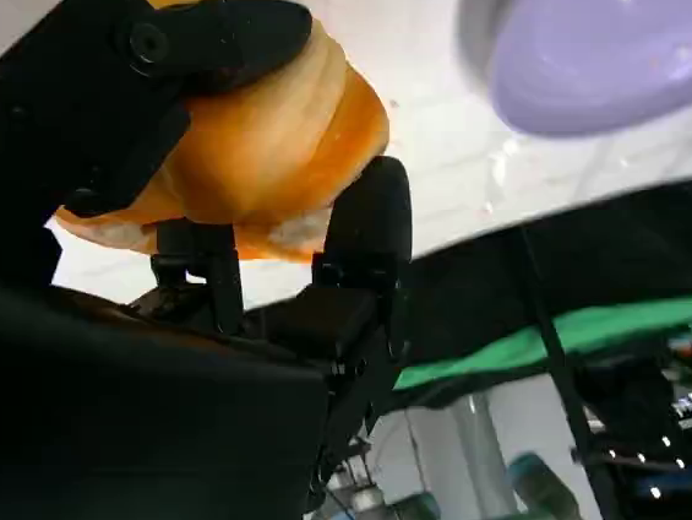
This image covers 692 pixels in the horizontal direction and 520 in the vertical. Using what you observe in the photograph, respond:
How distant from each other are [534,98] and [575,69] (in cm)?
2.5

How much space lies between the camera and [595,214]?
26.59 inches

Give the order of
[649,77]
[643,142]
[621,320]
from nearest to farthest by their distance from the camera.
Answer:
1. [649,77]
2. [643,142]
3. [621,320]

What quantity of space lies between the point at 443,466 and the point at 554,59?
1.559 metres

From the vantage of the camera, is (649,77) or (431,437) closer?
(649,77)

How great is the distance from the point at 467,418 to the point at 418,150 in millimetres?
1394

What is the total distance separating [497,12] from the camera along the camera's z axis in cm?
21.0

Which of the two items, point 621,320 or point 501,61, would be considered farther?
point 621,320

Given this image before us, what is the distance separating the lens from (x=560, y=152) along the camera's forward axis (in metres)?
0.360

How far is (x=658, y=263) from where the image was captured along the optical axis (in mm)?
746

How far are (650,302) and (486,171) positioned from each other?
56.6 centimetres

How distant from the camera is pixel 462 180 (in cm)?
37.5

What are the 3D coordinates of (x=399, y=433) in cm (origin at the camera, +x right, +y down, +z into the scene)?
(18.4, 59.5, 165.5)

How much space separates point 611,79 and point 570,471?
137.9cm

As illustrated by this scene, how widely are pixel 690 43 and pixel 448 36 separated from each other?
0.462 ft

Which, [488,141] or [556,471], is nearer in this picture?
[488,141]

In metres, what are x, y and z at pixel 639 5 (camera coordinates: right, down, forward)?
(0.138, -0.120, 0.225)

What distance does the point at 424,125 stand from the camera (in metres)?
0.288

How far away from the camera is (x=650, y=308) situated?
782 mm

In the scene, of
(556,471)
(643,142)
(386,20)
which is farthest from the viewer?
(556,471)

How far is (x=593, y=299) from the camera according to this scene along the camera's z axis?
2.483 ft

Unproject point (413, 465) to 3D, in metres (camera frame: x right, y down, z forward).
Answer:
(0.224, 0.687, 1.614)

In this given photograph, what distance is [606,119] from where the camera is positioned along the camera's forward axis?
0.288 meters
